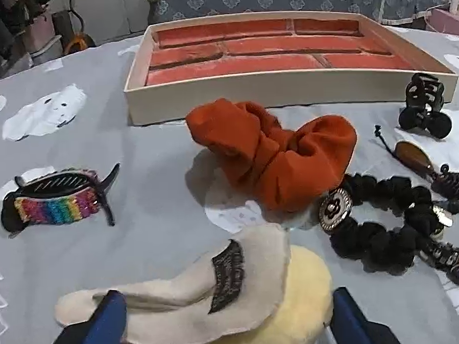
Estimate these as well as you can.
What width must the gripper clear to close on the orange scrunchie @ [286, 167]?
I'd say 76 millimetres.

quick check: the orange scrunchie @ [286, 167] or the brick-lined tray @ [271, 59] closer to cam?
Going with the orange scrunchie.

